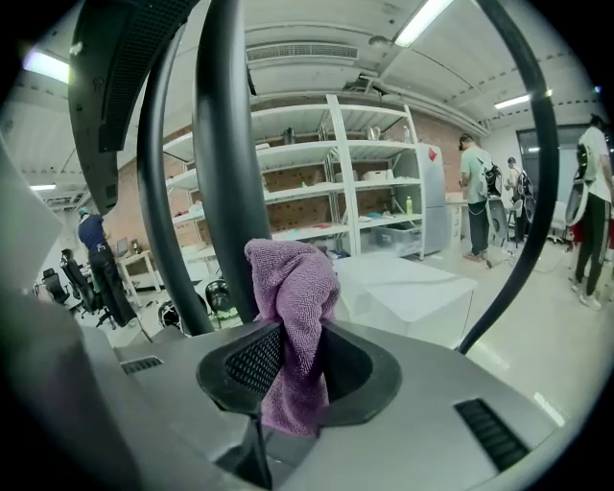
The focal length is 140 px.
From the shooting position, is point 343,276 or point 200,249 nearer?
point 343,276

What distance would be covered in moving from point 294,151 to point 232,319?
170.8 cm

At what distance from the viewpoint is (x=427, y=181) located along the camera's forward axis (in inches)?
57.14

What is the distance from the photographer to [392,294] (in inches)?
23.99

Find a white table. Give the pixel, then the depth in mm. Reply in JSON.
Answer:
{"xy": [408, 287], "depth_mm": 633}

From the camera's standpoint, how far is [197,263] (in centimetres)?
196.2

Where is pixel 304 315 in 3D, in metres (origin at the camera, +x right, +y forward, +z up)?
(0.001, 0.090, -0.044)

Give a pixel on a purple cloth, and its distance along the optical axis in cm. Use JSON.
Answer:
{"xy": [294, 315], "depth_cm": 9.2}

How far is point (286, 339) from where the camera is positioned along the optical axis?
9.1cm

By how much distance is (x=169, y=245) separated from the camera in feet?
0.633

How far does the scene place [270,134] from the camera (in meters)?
1.579

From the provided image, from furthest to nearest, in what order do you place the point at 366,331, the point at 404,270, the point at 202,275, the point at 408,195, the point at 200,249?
the point at 202,275, the point at 408,195, the point at 200,249, the point at 404,270, the point at 366,331

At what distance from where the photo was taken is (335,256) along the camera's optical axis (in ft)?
5.508

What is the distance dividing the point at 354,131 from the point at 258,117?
4.682ft

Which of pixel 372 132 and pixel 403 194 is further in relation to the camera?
pixel 403 194

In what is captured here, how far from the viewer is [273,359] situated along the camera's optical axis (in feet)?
0.274

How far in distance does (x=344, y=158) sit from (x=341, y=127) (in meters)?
0.347

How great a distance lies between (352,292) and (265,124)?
6.257 feet

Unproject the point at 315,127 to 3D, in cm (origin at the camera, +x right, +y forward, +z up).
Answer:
(15.1, 156.8, 157.9)
